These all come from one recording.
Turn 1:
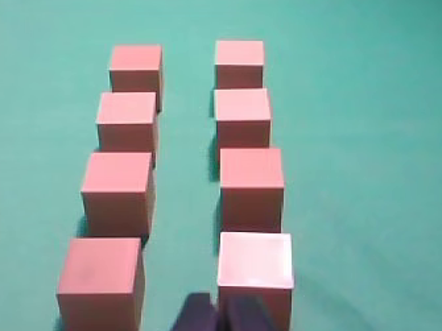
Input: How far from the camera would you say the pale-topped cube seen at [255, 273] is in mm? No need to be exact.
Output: 257 millimeters
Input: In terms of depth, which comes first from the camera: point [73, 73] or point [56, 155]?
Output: point [56, 155]
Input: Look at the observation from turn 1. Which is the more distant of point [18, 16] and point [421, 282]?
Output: point [18, 16]
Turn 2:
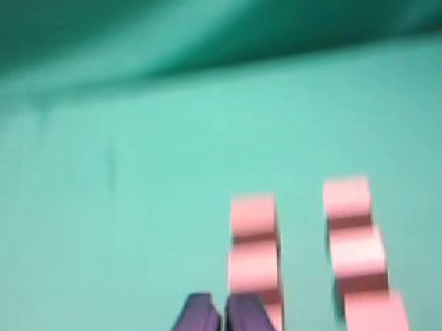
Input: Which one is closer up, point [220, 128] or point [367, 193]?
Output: point [367, 193]
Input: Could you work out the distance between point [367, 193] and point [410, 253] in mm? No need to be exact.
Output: 46 millimeters
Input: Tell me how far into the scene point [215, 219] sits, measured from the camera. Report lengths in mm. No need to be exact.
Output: 472 millimeters
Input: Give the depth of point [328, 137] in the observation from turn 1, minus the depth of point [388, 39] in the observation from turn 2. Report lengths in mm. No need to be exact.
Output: -317 millimeters
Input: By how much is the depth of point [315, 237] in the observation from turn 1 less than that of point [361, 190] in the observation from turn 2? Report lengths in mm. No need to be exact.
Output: 113 millimeters
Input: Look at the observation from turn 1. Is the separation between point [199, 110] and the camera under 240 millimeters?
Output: no
